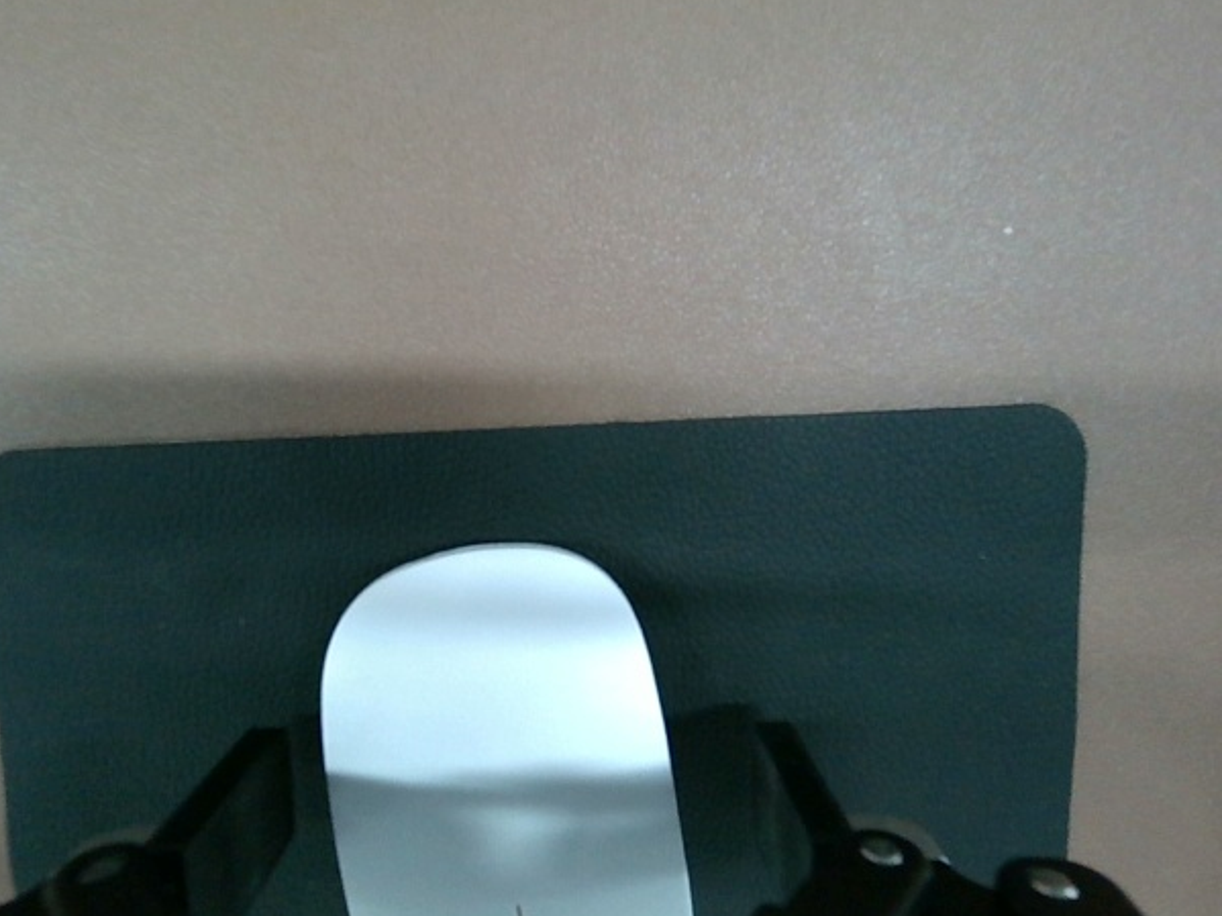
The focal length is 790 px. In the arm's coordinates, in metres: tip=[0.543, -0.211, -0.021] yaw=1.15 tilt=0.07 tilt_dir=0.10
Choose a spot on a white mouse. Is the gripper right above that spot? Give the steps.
White mouse: at (494, 719)
Where the gripper would land: (525, 740)
Gap right in the image ~ -0.005 m
Gap up in the image ~ 0.015 m
Image right, in the arm's axes = (cos(yaw), sin(yaw)) = (cos(1.15), sin(1.15)) = (0.408, 0.913)
Image up, in the arm's axes = (-sin(yaw), cos(yaw)) = (-0.913, 0.408)
Move = gap right * image right + gap up * image up = -0.005 * (0.408, 0.913) + 0.015 * (-0.913, 0.408) = (-0.016, 0.002) m
Target = tip + move = (0.543, -0.211) + (-0.016, 0.002) = (0.527, -0.209) m
Distance to move = sqrt((-0.016)**2 + 0.002**2) = 0.016 m
Lined up (within 0.02 m)? 0.016 < 0.02, so yes
